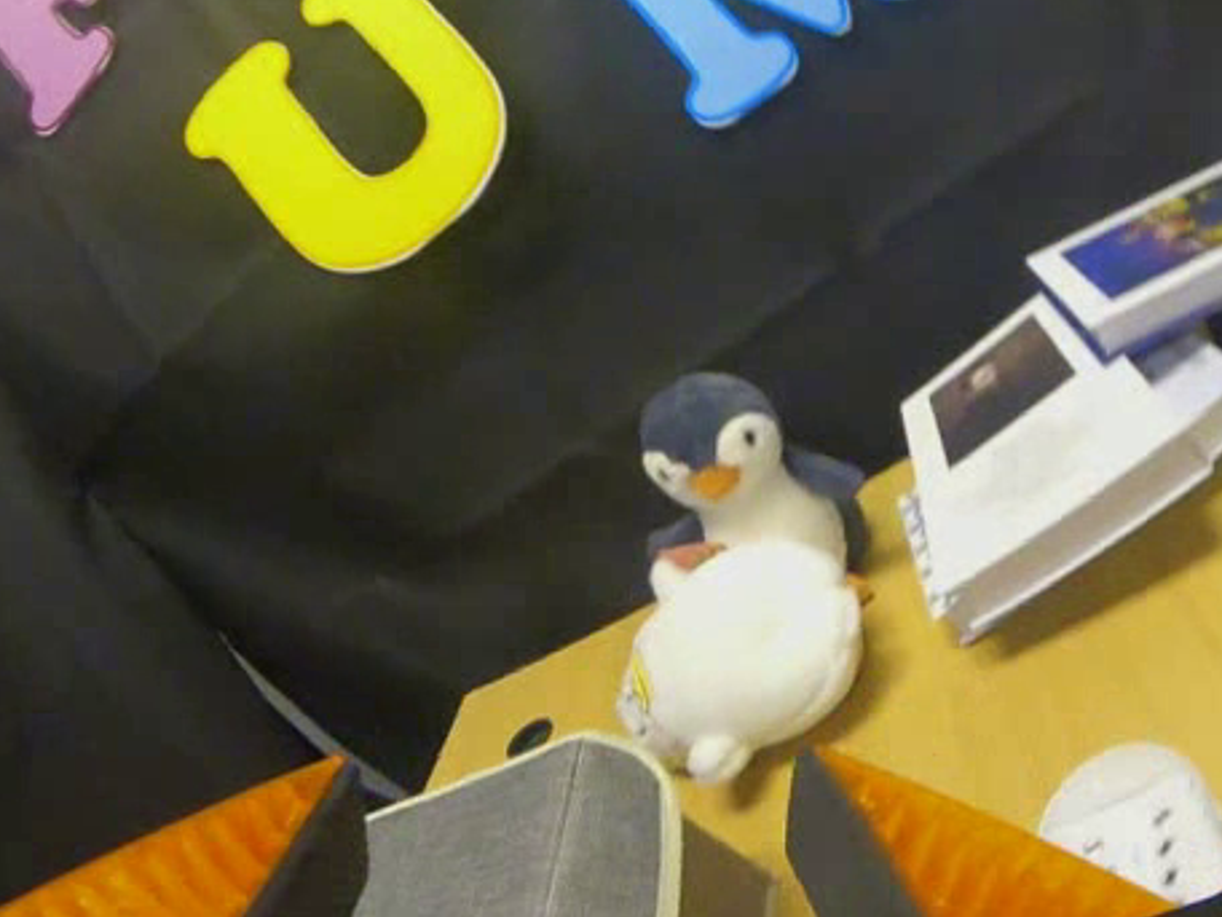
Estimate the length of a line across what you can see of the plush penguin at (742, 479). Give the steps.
Physical size ≈ 14.4 cm
Edge pixels: (657, 486), (858, 470)
Size in pixels = √((858 - 657)² + (486 - 470)²) = 202 px
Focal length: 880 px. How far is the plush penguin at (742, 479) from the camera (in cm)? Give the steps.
Distance = focal length × physical size / size in pixels = 880 × 14.4 / 202 = 62.7 cm
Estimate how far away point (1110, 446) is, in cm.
41.4
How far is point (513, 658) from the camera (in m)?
1.015
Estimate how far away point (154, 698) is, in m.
0.932
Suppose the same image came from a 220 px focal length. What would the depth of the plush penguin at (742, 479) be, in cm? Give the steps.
Distance = focal length × physical size / size in pixels = 220 × 14.4 / 202 = 15.7 cm
